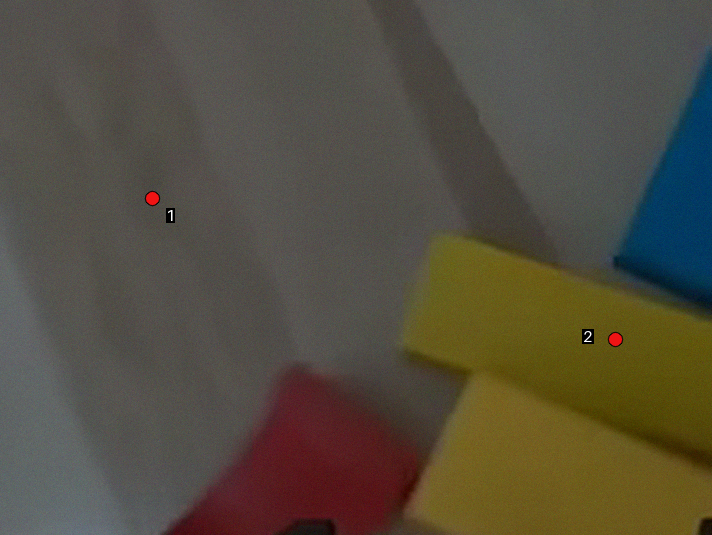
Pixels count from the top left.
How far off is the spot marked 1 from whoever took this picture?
About 9.0 inches.

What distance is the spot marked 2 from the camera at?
About 7.9 inches.

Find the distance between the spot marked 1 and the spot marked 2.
About 3.9 inches.

